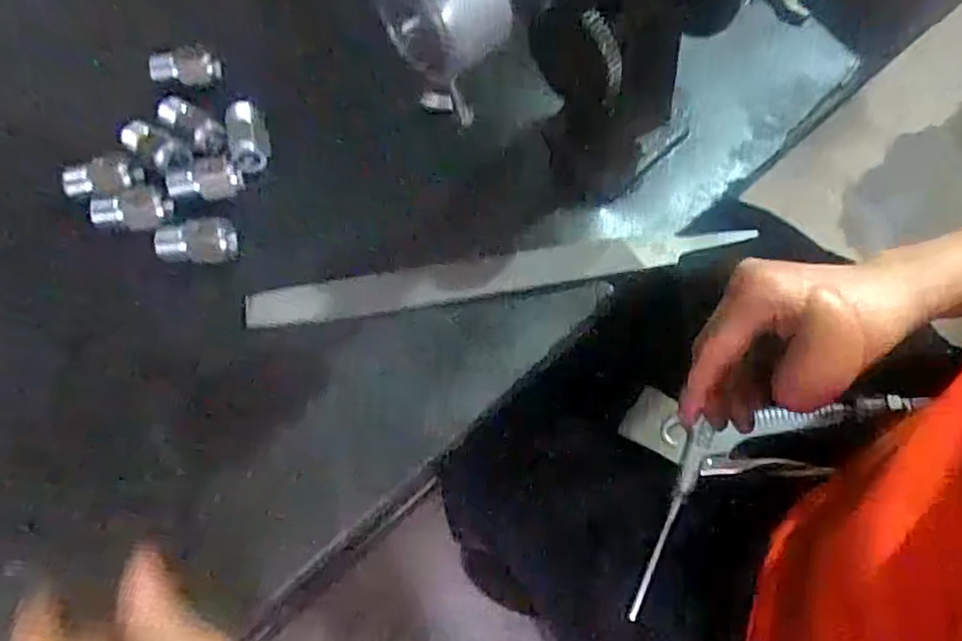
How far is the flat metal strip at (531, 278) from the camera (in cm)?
38.8
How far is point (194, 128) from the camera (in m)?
0.40
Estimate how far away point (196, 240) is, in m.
0.36
